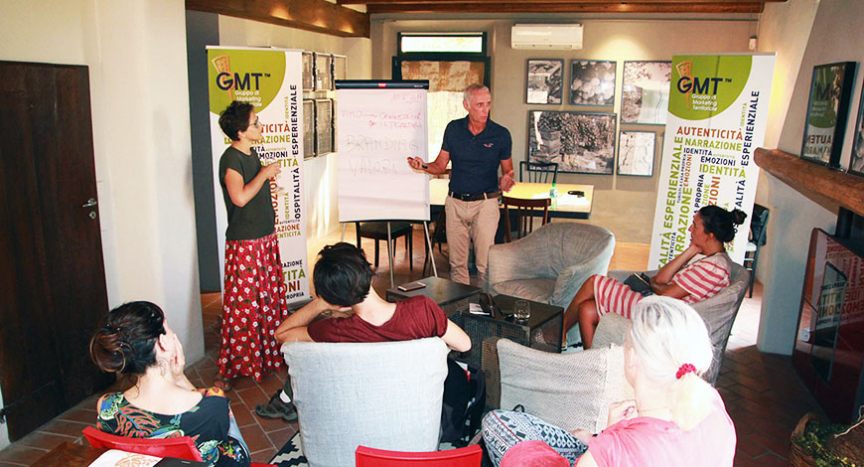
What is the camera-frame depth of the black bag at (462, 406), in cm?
305.7
